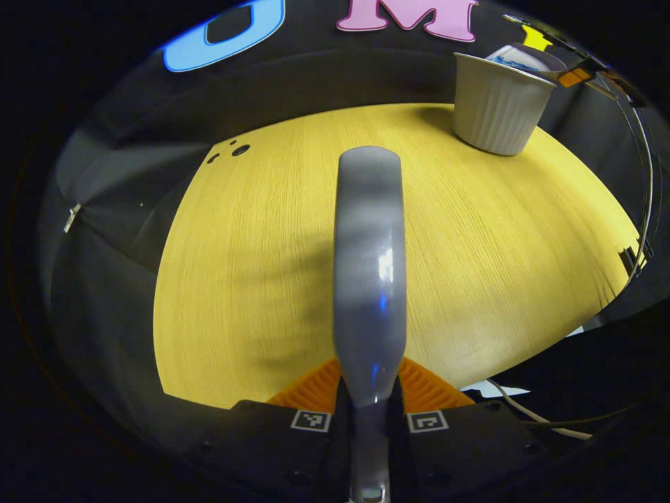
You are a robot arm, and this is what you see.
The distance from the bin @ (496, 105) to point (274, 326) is 22.3 in.
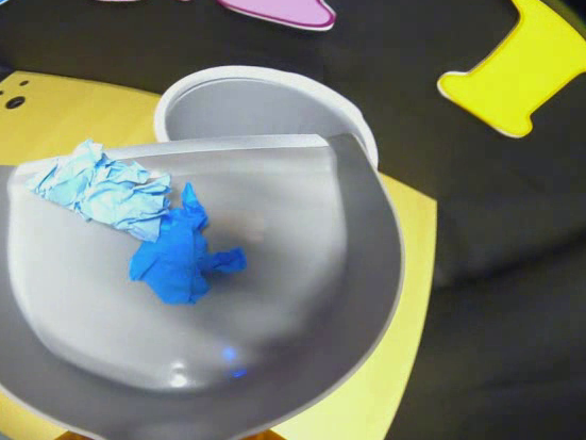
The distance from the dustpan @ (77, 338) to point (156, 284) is 1.8 in.
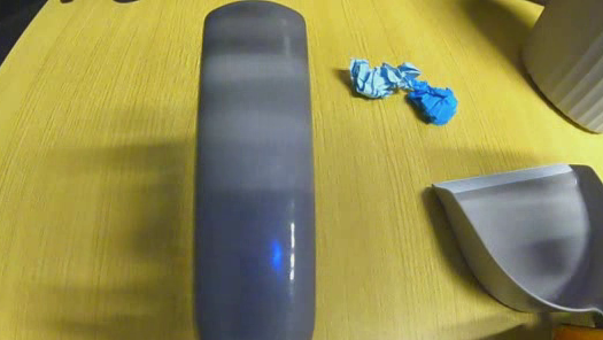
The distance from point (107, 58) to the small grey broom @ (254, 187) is 12.9 in.
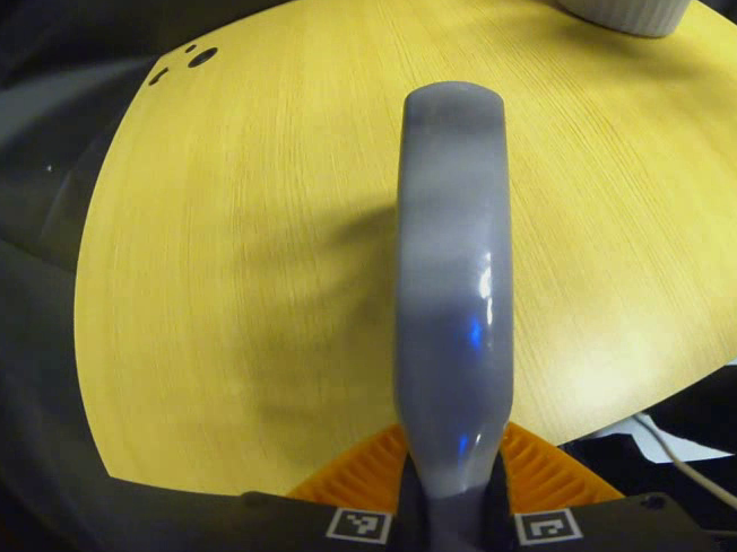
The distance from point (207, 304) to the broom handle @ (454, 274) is 9.5 in.
